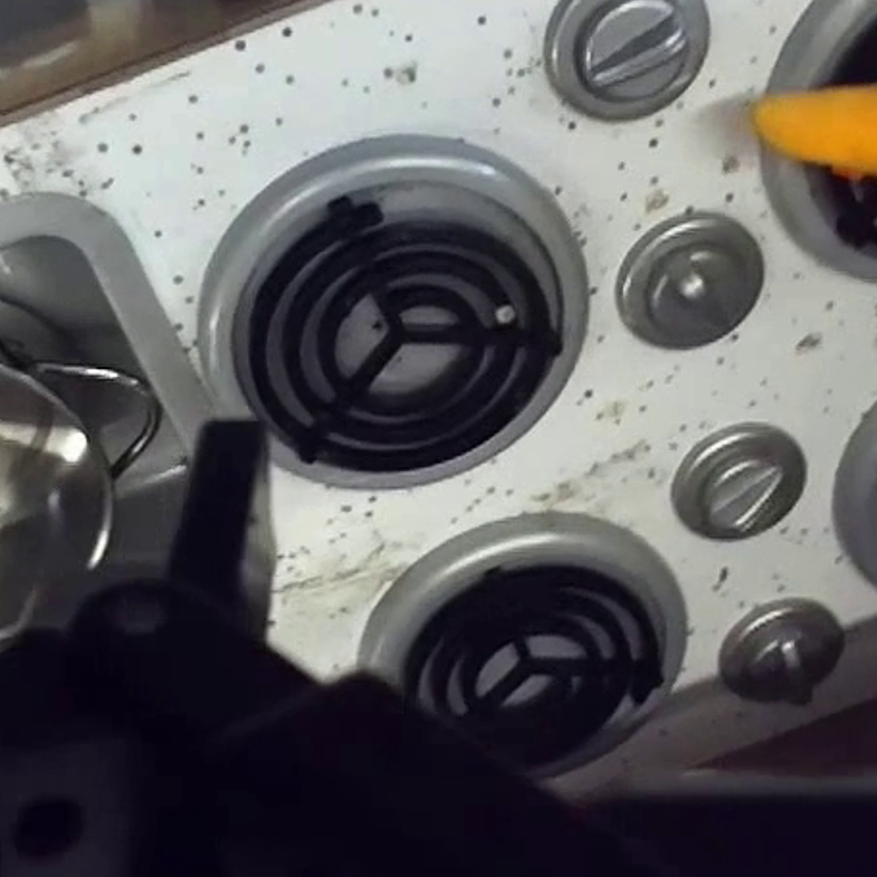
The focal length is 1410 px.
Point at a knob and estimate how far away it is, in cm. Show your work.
Location: (626, 41)
Endpoints: (547, 40), (706, 40)
Apparent span = 706 - 547 = 159 px
True span ≈ 5.3 cm
Distance = focal length × true span / apparent span = 1410 × 5.3 / 159 = 47.0 cm
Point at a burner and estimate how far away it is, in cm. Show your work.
Location: (402, 339)
Endpoints: (251, 310), (542, 382)
Apparent span = √((542 - 251)² + (382 - 310)²) = 300 px
True span ≈ 10.5 cm
Distance = focal length × true span / apparent span = 1410 × 10.5 / 300 = 49.4 cm
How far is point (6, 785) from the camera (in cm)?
10.1
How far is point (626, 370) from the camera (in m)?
0.52
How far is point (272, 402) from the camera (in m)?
0.48
